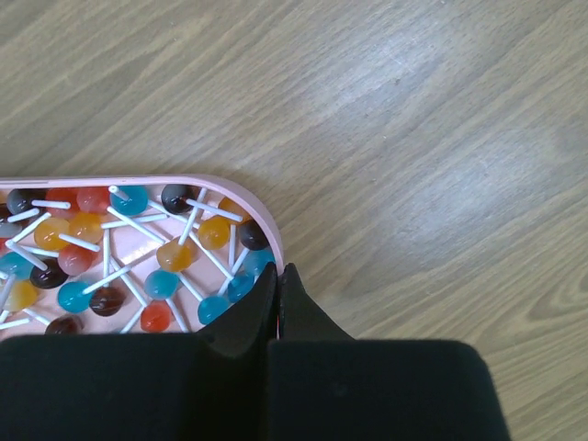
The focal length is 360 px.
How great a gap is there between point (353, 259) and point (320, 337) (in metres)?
0.103

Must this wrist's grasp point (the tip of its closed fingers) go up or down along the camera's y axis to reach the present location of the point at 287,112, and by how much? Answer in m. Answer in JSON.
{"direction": "up", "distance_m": 0.070}

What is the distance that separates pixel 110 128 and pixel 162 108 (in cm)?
2.6

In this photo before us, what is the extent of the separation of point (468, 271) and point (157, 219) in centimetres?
15.3

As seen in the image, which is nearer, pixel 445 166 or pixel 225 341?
pixel 225 341

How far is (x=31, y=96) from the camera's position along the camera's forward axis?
0.161 meters

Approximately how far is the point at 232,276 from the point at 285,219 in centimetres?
3.7

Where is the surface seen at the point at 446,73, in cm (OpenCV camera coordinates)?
(6.8, -6.9, 16.2)

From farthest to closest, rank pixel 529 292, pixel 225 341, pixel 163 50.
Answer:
pixel 529 292
pixel 163 50
pixel 225 341

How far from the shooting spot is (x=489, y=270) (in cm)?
17.9

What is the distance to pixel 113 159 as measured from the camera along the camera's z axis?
0.167 metres

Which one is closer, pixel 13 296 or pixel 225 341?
pixel 225 341

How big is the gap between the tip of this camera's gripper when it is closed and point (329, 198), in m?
0.044

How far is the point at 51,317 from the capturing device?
17.9 centimetres

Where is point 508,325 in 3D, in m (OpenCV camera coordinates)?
(0.110, 0.052, 0.185)

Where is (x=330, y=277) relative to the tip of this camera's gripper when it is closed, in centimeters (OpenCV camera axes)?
(2.3, 0.8, 3.0)

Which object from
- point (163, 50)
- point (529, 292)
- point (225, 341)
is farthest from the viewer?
point (529, 292)

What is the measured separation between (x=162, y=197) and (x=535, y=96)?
17.6 cm

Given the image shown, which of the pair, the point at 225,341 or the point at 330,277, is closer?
the point at 225,341

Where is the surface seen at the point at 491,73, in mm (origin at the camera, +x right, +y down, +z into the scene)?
(89, -69, 162)

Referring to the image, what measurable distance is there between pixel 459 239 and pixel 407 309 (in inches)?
1.71

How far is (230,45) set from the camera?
6.24 inches

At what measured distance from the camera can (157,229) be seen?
170 mm

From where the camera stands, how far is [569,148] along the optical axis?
0.168 meters

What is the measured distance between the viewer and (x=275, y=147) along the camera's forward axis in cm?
16.7

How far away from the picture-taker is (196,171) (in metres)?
0.168

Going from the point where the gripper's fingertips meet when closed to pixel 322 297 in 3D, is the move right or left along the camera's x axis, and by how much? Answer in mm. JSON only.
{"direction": "right", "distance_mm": 19}
